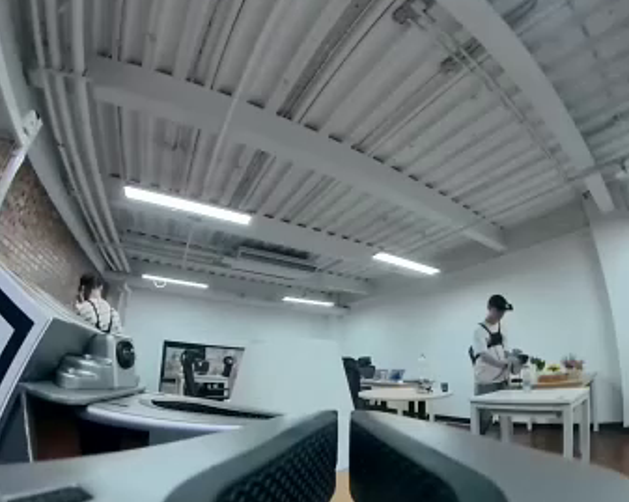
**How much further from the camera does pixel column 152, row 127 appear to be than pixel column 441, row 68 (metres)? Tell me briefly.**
About 0.66 meters.

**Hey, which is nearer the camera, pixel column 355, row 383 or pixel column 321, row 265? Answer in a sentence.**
The closer one is pixel column 355, row 383.

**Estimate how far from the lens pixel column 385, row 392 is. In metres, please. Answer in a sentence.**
The depth is 2.49 meters.

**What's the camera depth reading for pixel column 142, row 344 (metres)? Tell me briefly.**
About 4.27 meters from the camera.

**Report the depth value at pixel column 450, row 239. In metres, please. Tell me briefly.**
About 3.91 meters.

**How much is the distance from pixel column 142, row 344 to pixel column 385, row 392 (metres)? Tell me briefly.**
roughly 4.01 meters

